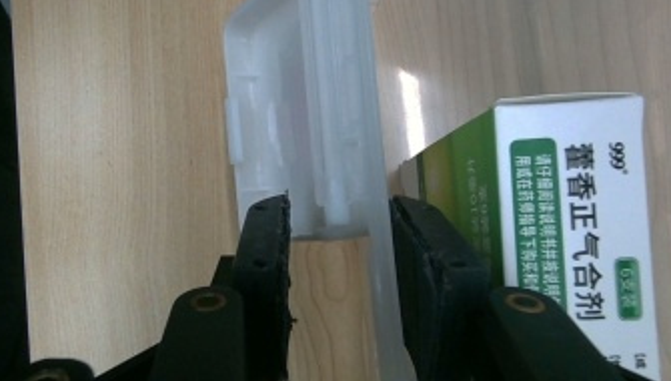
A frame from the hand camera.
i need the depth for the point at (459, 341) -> 2.9 inches
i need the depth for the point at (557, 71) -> 7.4 inches
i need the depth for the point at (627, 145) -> 3.5 inches
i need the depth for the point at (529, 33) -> 7.5 inches
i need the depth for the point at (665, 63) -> 7.5 inches
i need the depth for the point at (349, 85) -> 3.0 inches
